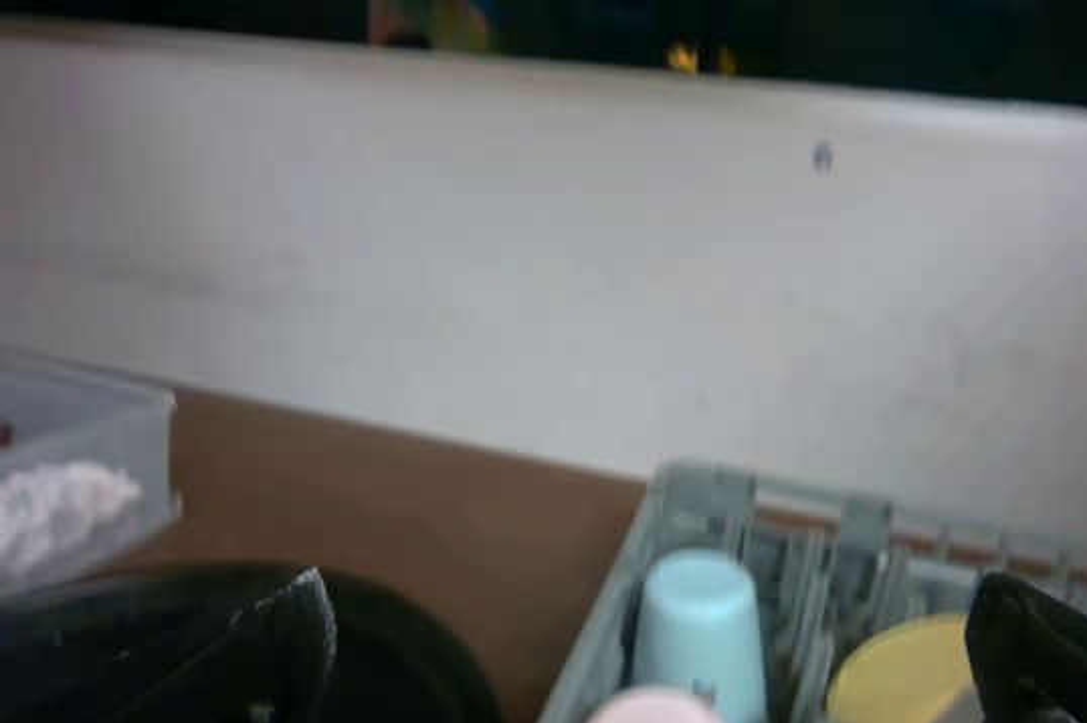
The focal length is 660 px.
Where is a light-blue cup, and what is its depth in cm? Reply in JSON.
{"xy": [698, 649], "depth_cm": 31.4}
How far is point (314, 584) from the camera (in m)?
0.091
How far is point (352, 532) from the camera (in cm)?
52.9
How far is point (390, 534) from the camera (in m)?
0.532
